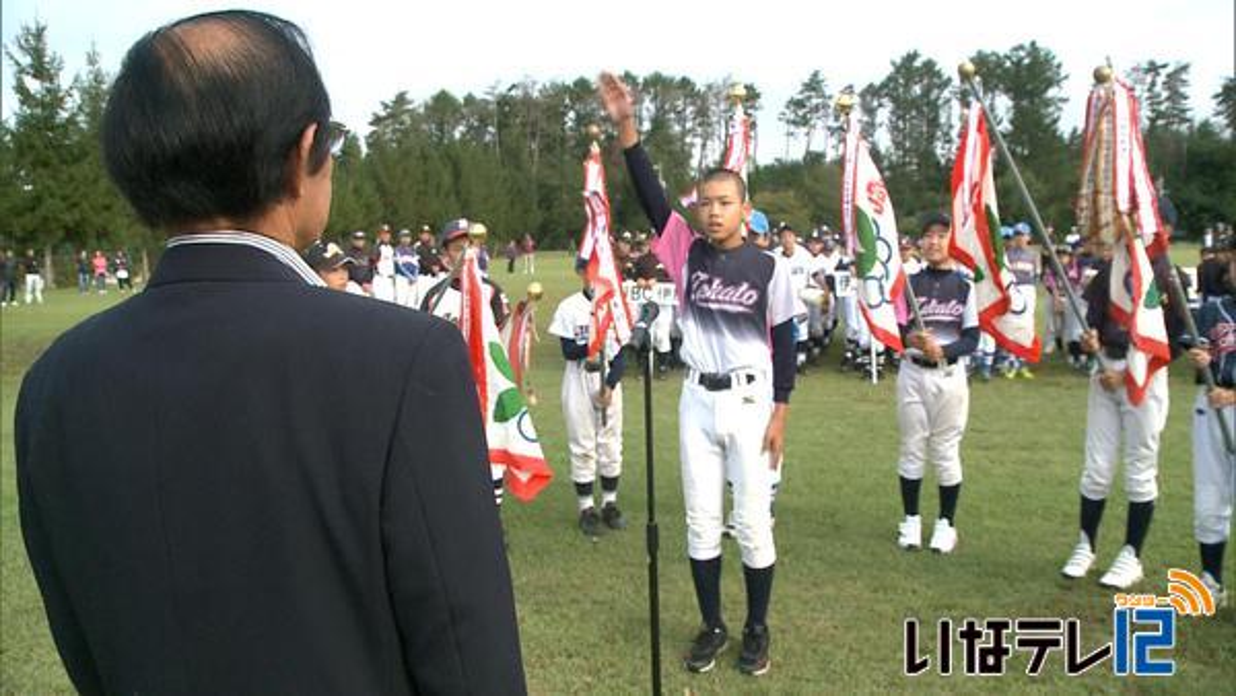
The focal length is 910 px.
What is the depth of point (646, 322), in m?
4.254
